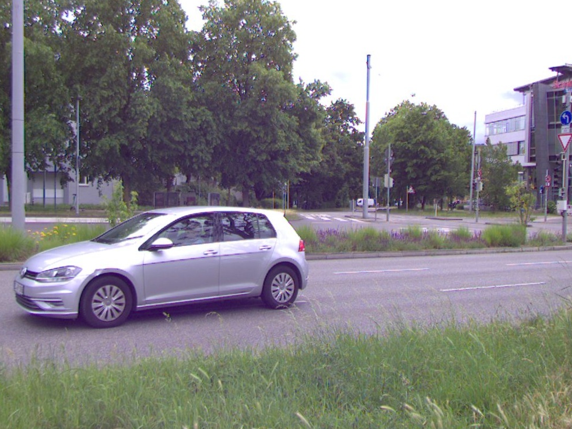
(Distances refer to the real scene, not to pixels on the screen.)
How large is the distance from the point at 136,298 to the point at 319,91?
30.9m

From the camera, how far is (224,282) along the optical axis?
7792mm

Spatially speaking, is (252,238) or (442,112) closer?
(252,238)

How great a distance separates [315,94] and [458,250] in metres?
19.7

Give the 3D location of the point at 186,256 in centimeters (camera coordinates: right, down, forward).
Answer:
(-131, 53, 745)

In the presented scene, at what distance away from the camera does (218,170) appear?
3926cm

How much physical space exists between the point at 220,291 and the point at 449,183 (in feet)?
192

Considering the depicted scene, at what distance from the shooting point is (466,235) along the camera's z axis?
21.1 meters

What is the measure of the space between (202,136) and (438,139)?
38354mm

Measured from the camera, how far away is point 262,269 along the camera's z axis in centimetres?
819

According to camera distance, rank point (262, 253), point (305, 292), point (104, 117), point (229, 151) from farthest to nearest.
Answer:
point (229, 151) → point (104, 117) → point (305, 292) → point (262, 253)

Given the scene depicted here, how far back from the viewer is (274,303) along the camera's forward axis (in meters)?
8.46

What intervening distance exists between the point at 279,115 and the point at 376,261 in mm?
20973

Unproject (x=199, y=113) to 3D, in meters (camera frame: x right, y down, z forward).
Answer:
(-5.02, -5.57, 32.68)

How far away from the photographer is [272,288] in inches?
329

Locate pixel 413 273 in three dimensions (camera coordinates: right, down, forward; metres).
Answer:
(2.72, 1.22, 12.65)

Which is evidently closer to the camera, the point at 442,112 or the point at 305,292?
the point at 305,292

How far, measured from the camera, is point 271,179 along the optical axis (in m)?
36.5

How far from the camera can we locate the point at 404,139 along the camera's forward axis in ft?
207

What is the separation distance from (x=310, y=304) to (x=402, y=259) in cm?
769

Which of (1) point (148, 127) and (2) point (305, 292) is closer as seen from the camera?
(2) point (305, 292)

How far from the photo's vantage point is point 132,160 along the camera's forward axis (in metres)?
33.3

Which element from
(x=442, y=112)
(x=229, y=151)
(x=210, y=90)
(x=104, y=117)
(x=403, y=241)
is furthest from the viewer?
(x=442, y=112)
